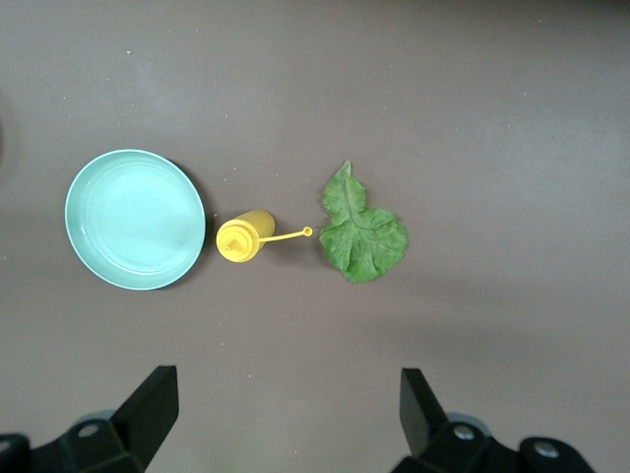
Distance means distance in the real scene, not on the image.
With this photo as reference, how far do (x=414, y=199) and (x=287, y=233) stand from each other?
187 mm

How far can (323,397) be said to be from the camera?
595 mm

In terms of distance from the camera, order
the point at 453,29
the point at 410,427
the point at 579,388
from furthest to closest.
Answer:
the point at 579,388, the point at 453,29, the point at 410,427

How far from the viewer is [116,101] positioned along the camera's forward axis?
52.6 centimetres

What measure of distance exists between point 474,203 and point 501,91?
6.09 inches

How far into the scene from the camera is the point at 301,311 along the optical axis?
1.877 feet

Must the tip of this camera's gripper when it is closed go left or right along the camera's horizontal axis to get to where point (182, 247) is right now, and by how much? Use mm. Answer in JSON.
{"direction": "left", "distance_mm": 184}

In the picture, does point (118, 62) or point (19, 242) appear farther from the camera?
point (19, 242)

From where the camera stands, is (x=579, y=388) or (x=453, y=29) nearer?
(x=453, y=29)

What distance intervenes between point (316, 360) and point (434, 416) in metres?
0.49

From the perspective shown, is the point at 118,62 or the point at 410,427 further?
the point at 118,62

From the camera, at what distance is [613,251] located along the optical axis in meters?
0.55

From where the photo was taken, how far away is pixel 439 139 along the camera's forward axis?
0.53 metres

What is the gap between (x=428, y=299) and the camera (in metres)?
0.56

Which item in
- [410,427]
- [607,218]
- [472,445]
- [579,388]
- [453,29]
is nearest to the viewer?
[472,445]

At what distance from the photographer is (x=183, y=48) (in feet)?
1.68

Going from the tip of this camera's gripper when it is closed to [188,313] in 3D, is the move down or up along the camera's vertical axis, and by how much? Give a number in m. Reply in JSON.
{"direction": "down", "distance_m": 0.055}

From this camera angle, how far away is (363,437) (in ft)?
1.98

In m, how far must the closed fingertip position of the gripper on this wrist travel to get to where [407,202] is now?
0.42

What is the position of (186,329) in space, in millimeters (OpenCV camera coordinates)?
(-200, 140, 581)

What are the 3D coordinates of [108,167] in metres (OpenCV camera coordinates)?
(-0.292, -0.099, 0.529)

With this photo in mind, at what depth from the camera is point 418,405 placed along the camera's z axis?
0.12 meters

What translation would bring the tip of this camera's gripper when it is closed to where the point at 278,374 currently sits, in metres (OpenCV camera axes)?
(-0.050, 0.152, 0.426)

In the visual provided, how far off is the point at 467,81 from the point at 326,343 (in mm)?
423

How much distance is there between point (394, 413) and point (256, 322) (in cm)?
26.0

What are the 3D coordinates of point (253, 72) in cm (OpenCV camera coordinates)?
(-8.7, -22.5, 51.6)

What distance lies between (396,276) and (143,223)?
37.6 cm
